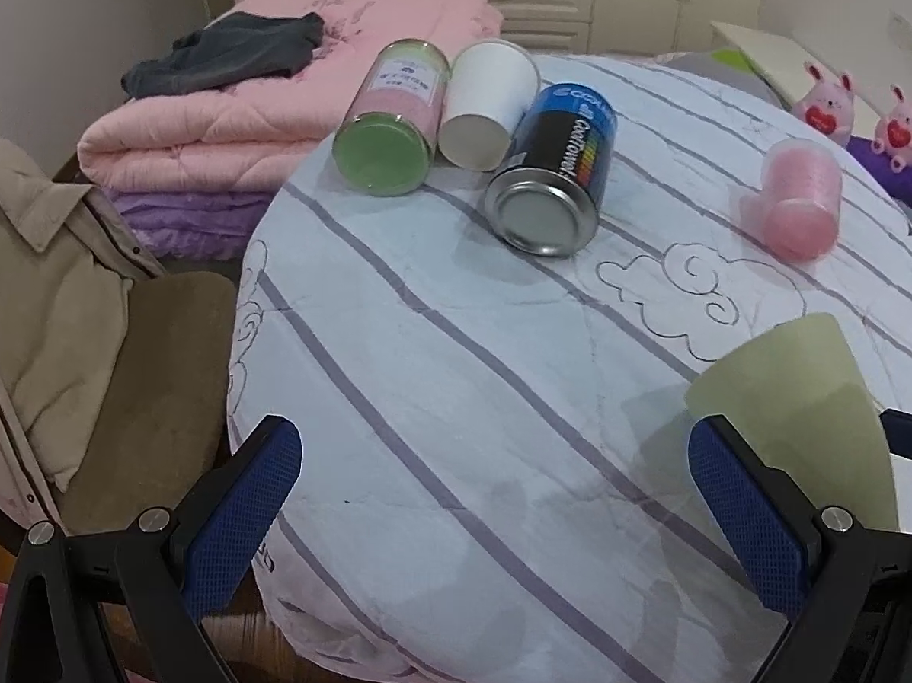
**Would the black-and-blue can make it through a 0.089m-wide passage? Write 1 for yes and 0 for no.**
1

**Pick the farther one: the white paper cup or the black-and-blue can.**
the white paper cup

